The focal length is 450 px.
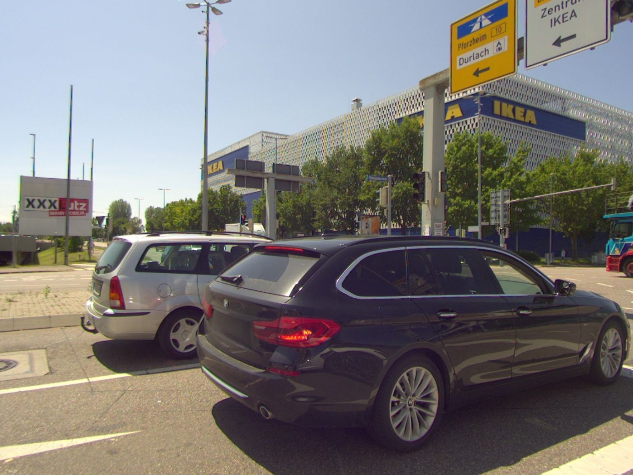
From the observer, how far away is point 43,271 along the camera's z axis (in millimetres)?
20895

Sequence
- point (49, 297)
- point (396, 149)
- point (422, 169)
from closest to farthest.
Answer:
point (49, 297), point (422, 169), point (396, 149)

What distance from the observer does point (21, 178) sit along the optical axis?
103 feet

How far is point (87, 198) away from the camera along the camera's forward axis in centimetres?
3345

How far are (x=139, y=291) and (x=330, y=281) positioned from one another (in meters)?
2.86

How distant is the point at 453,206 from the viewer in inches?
2090

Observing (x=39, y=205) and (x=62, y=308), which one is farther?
(x=39, y=205)

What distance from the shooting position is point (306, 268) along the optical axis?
9.97 feet

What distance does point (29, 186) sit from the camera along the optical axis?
31.5 metres

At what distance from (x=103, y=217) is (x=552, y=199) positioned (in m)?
51.0

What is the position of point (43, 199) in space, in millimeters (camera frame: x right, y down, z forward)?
(-20587, -2771, 31918)

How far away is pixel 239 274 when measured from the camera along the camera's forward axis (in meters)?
3.33

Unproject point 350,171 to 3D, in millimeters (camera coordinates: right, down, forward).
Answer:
(5415, -10426, 73912)

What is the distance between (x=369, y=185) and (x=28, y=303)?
58726mm

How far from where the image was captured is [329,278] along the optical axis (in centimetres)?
312

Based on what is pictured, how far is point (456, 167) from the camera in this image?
55.9 m

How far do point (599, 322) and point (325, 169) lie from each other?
2882 inches

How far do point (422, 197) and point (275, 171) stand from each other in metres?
17.8

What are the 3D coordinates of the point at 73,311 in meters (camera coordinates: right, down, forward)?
(-4.00, 1.17, 7.04)

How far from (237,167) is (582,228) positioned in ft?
178

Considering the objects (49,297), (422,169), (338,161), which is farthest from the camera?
(338,161)

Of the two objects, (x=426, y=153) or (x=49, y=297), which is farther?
(x=426, y=153)

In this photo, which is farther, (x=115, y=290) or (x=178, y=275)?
(x=178, y=275)
